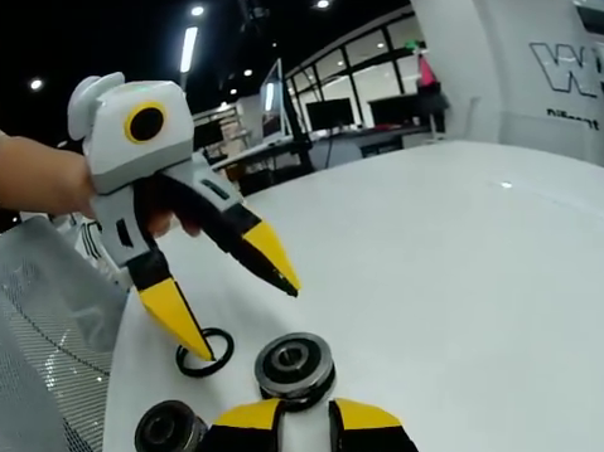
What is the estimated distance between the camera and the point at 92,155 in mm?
119

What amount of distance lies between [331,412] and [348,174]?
0.583 m

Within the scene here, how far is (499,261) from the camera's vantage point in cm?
18.2

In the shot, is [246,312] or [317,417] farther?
[246,312]

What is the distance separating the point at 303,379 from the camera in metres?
0.112

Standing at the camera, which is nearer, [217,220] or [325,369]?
[325,369]

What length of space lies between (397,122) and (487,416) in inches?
123.09

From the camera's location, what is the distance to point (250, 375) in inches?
5.54

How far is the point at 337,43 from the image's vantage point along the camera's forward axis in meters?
3.329

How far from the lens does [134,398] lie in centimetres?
13.1

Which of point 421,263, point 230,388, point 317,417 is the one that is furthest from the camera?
point 421,263

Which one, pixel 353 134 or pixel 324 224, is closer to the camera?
pixel 324 224

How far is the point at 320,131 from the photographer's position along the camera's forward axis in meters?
2.510

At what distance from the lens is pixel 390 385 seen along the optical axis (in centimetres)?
11.3

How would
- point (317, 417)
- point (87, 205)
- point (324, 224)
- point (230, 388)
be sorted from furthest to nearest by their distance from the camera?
point (324, 224) → point (87, 205) → point (230, 388) → point (317, 417)

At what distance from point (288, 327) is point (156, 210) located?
14.0 cm

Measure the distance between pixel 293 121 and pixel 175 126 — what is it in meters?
0.639

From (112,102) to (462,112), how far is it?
2.389 m

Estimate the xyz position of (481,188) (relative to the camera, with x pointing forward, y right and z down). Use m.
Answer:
(0.360, 0.286, -0.072)

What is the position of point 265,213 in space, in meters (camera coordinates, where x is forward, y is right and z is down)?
(0.468, -0.064, -0.023)

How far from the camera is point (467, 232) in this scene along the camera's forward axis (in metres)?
0.241

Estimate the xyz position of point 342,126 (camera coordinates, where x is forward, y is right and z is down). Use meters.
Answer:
(2.574, 0.400, -1.027)

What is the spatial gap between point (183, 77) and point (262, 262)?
164.99 inches
